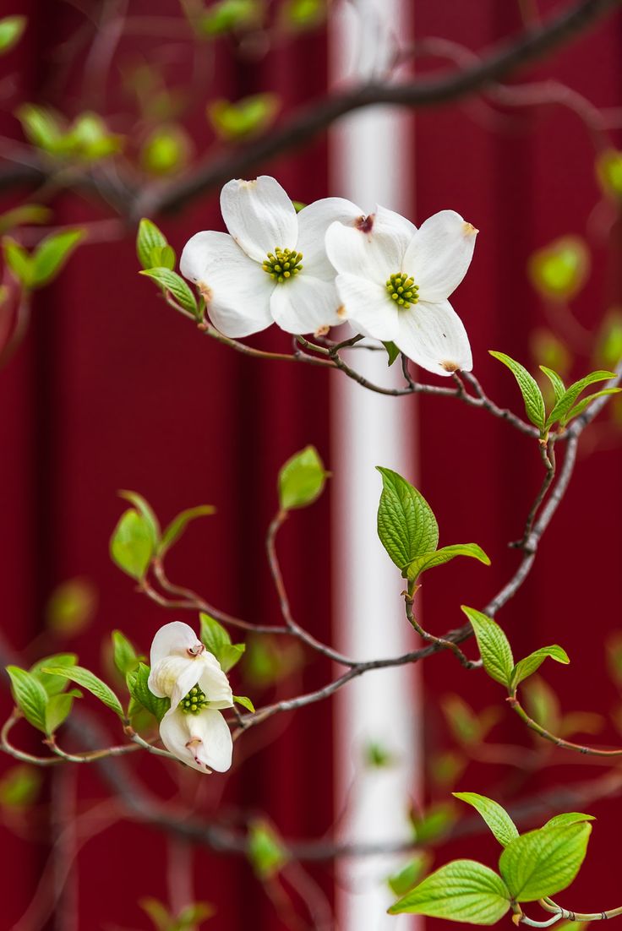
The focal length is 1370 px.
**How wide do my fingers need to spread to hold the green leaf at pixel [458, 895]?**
0.024 m

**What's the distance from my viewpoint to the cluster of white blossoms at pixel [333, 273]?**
0.572 m

